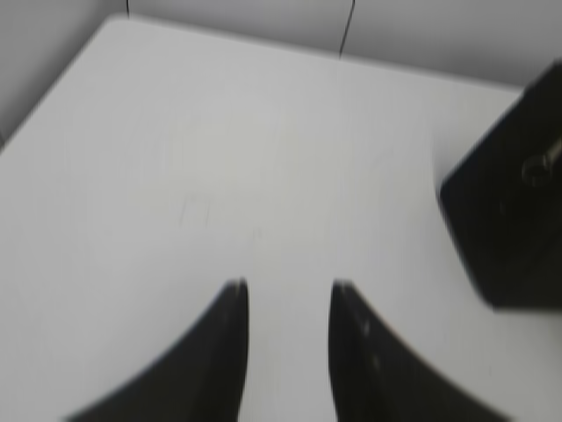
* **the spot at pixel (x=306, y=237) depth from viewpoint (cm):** 42.4
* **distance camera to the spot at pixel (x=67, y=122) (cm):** 48.7
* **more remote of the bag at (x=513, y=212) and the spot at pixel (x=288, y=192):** spot at pixel (x=288, y=192)
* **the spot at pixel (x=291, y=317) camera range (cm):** 36.5
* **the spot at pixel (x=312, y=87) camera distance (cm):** 60.6
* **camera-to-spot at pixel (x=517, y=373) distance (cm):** 36.3
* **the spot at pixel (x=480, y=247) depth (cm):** 41.9
